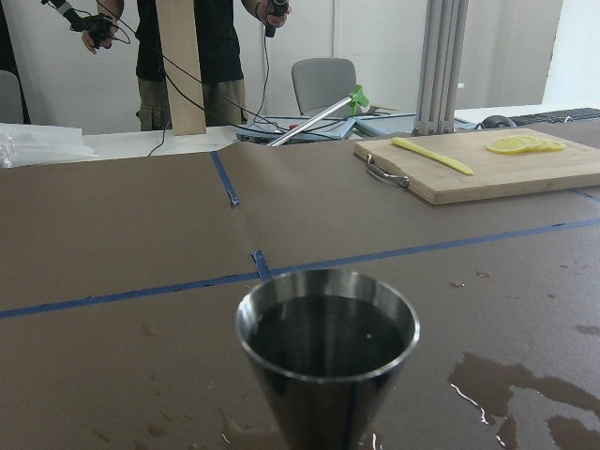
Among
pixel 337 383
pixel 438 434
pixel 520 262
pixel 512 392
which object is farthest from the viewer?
pixel 520 262

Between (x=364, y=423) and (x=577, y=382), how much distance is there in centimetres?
19.8

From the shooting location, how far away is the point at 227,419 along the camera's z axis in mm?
229

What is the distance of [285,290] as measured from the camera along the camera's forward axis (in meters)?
0.13

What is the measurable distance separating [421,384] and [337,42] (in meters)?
2.63

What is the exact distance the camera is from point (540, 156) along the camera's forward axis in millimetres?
606

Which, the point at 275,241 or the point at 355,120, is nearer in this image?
the point at 275,241

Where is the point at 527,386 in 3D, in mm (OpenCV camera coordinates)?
(129, 91, 247)

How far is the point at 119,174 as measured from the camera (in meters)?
0.61

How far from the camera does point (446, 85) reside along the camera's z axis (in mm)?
746

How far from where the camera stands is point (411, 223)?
0.45 m

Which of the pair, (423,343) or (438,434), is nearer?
(438,434)

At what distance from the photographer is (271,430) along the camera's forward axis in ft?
0.73

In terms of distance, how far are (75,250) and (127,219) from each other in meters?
0.07

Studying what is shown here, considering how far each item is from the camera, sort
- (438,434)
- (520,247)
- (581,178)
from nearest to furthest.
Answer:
(438,434), (520,247), (581,178)

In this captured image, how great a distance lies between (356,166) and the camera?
627mm

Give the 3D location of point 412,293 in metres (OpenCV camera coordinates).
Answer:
(0.085, 0.051, 0.334)

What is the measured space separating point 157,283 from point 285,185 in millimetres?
250

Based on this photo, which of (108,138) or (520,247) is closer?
(520,247)

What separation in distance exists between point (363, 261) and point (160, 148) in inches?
35.66

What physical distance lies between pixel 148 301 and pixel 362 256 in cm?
18.2

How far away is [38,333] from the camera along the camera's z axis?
11.62 inches

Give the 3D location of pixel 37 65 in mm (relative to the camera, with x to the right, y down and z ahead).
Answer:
(-1334, -823, 2196)
